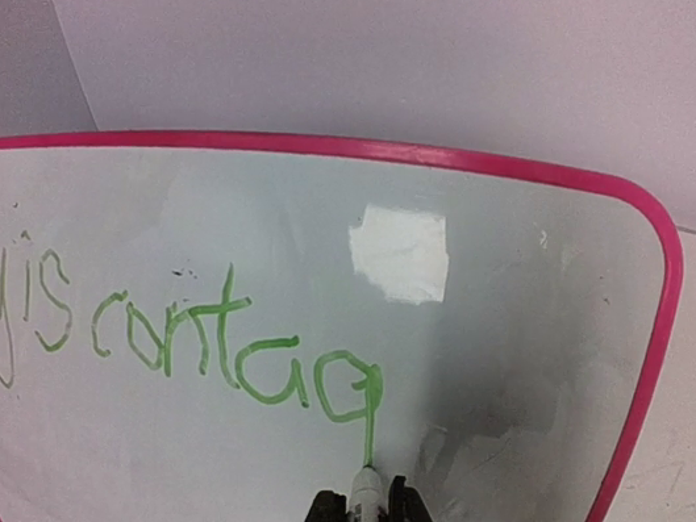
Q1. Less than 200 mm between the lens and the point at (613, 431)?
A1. Yes

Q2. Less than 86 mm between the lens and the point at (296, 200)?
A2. No

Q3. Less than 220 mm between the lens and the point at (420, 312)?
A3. Yes

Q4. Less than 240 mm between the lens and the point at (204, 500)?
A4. Yes

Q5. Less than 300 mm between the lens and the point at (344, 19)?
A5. No

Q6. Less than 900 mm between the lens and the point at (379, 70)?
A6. Yes

